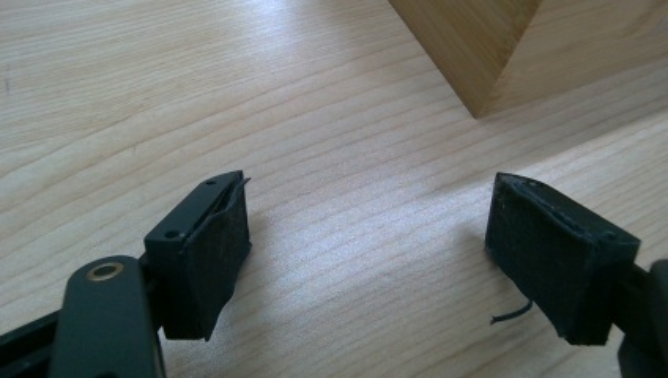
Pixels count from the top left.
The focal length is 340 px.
Q: Depth of the spot at pixel (613, 115) from the viewer? Report lengths in cm. Use a full sentence.
A: From where the picture was taken, the spot at pixel (613, 115) is about 12.7 cm away.
Q: So how far is the spot at pixel (210, 21) from the spot at pixel (383, 81)? Report lengths in cm. Use a full sentence.
A: The distance from the spot at pixel (210, 21) to the spot at pixel (383, 81) is 8.4 cm.
Q: What distance separates the spot at pixel (383, 81) from the camera? Report lengths in cm. Use a full sentence.
A: The camera's distance to the spot at pixel (383, 81) comes out to 13.6 cm.
